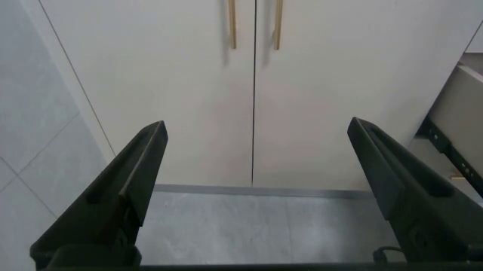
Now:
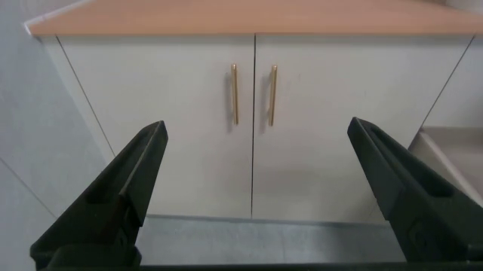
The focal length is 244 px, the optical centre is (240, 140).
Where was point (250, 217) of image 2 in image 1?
[251, 185]
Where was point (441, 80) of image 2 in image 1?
out of view
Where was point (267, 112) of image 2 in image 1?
[272, 36]
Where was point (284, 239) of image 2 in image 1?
[289, 213]
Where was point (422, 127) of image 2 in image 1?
[460, 56]
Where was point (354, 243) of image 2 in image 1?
[369, 217]
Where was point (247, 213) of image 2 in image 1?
[248, 181]
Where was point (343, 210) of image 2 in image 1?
[358, 175]
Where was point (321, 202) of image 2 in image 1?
[333, 165]
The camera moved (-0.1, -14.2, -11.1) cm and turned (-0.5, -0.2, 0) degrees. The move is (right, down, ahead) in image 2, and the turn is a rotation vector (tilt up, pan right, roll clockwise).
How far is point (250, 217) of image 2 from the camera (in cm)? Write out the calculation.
Match in image 1: (251, 185)
Lens distortion: small
Corrected for the turn = (251, 185) rotated by (0.5, 0.2, 0) degrees = (252, 183)
Shift in y = 183 - 217 = -34 px
Pixels from centre = 183 - 140 = 43 px
Depth = (focal length * move down - pixels from centre * move ahead) / shift = (244 * (-14.2) - 43 * (-11.1)) / (-34) = (-3464.8 - (-477.3)) / (-34) = -2987.5 / (-34) = 87.9 cm
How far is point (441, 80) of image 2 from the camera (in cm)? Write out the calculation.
Match in image 1: out of view, so can't triangulate
Estimated depth: about 50.3 cm
